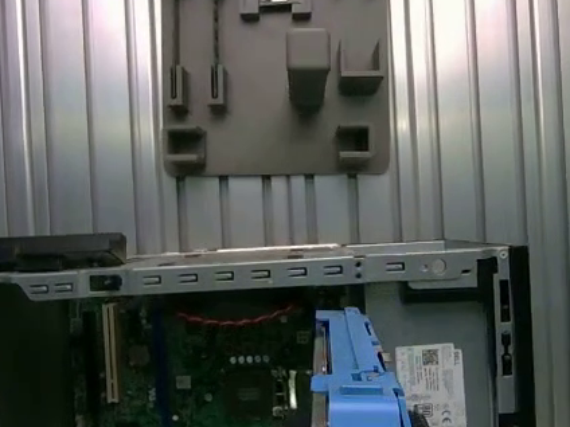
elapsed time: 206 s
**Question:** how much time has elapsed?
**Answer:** 206 seconds

**Question:** If I'm looking through this camera, how far away is the grey fixture plate at (253, 102), in inches? A rough figure will do.
**Answer:** 19 in

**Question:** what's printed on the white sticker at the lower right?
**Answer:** it has a square black-and-white code and some small printed text.

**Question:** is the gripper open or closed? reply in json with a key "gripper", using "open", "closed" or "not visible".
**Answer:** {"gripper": "not visible"}

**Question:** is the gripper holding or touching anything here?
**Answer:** i can't see any gripper fingers in the photo, so there's no sign of it holding or touching anything.

**Question:** Give the depth of point (531, 128) relative to the camera. Use inches. A rough figure will do.
**Answer:** 19 in

